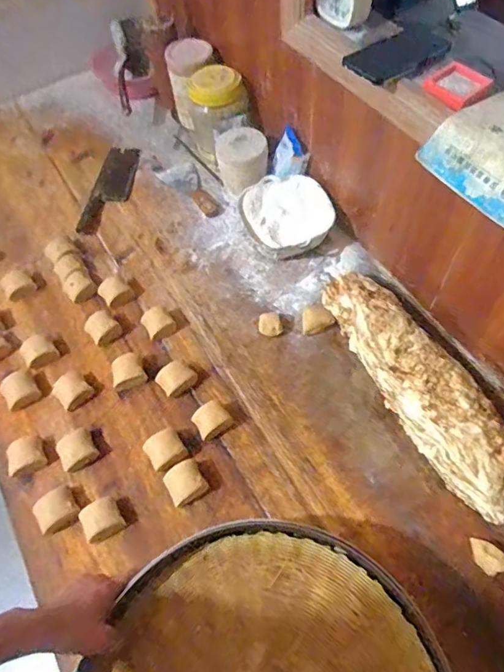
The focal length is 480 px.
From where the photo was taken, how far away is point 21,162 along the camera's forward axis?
1.137 m

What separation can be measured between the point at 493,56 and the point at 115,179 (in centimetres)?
110.6

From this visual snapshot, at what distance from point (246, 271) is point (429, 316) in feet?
1.240

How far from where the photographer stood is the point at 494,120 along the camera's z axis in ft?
1.947

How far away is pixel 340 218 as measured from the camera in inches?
38.96

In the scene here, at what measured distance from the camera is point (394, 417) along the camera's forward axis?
2.794ft

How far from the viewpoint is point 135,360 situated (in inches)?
35.84

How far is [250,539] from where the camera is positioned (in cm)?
69.6

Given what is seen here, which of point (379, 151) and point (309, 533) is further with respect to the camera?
point (379, 151)

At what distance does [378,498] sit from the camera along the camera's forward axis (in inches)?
31.04

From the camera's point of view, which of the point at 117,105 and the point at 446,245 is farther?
the point at 117,105

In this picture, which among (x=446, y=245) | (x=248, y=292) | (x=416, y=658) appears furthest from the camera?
(x=248, y=292)

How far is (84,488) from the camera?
0.829m

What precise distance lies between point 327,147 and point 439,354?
0.454 m

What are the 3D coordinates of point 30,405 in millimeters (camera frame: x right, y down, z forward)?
(-398, 122, 911)

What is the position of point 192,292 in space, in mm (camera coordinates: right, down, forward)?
(-121, -91, 1000)

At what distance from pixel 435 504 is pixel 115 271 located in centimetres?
75.8

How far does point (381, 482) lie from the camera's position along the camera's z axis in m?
0.800

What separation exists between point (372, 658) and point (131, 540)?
1.237 feet

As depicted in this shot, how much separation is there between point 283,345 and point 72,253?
50.7 centimetres

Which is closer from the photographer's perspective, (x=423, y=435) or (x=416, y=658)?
(x=416, y=658)

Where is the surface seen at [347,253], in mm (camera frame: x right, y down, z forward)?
(200, -173, 991)

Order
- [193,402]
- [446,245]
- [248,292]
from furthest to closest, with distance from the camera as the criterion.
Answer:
1. [248,292]
2. [193,402]
3. [446,245]
